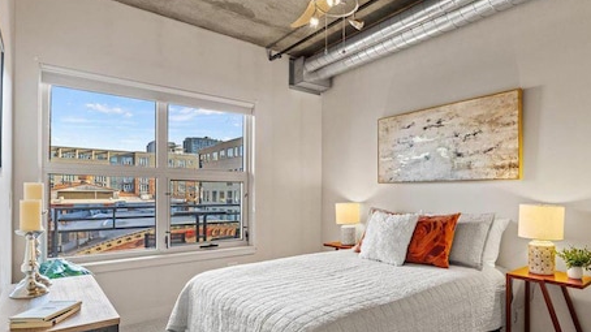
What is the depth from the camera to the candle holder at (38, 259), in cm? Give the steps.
Edges: (42, 227), (49, 287)
Real size across the line of sight: about 31.0 cm
Size in pixels = sqrt((49 - 42)^2 + (287 - 227)^2) = 60 px
Focal length: about 350 px
Distance = focal length * real size / size in pixels = 350 * 31.0 / 60 = 180.8 cm
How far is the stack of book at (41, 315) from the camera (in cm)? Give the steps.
Edges: (10, 329), (81, 302)
Real size across the line of sight: about 28.4 cm
Size in pixels = sqrt((81 - 10)^2 + (329 - 302)^2) = 76 px
Distance = focal length * real size / size in pixels = 350 * 28.4 / 76 = 130.8 cm
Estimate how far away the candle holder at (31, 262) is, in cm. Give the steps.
Edges: (37, 232), (21, 299)
Real size across the line of sight: about 33.7 cm
Size in pixels = sqrt((37 - 21)^2 + (299 - 232)^2) = 69 px
Distance = focal length * real size / size in pixels = 350 * 33.7 / 69 = 170.9 cm
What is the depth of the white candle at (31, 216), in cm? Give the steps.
Edges: (31, 199), (31, 233)
Real size across the line of sight: about 16.2 cm
Size in pixels = 233 - 199 = 34 px
Distance = focal length * real size / size in pixels = 350 * 16.2 / 34 = 166.8 cm
